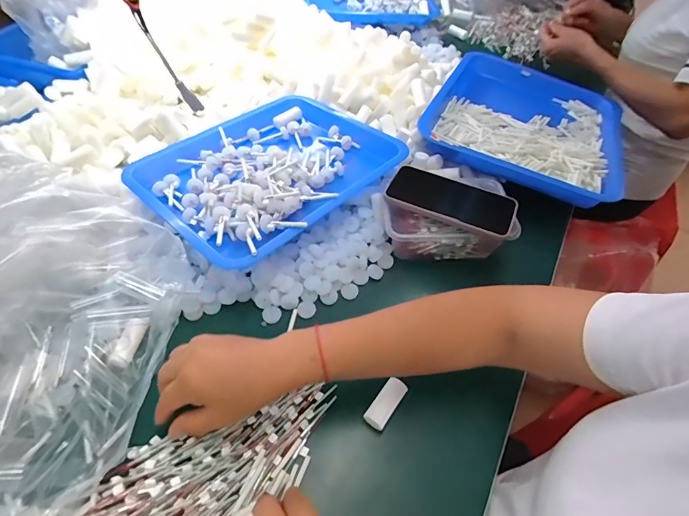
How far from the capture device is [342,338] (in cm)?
34.5

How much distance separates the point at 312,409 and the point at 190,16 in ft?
2.272

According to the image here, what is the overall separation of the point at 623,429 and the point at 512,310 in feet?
0.368

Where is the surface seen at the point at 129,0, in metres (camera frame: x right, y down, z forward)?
(-0.185, -0.222, 0.346)

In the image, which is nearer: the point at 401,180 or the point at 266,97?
the point at 401,180

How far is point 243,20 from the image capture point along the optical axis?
2.407 feet

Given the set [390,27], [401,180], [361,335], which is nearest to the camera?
[361,335]

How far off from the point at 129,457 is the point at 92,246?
0.783ft

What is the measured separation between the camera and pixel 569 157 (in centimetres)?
61.1

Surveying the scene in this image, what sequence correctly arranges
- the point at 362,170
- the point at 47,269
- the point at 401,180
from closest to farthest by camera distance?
the point at 47,269 → the point at 401,180 → the point at 362,170

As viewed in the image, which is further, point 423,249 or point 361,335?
point 423,249

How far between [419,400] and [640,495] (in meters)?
0.221

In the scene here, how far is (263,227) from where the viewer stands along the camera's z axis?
0.476m

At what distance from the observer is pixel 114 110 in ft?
2.045

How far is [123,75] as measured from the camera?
0.651 meters

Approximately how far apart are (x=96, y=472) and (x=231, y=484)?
12.0cm

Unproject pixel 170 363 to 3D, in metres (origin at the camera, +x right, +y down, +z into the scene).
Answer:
(-0.159, 0.097, 0.367)

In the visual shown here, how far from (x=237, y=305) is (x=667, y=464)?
403 millimetres

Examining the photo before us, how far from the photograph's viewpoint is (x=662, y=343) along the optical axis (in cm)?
25.4

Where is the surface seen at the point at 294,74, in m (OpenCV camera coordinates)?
(-0.088, -0.323, 0.707)

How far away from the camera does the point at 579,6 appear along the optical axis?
921mm

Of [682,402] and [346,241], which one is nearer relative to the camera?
[682,402]

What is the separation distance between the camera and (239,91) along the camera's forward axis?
2.300 feet
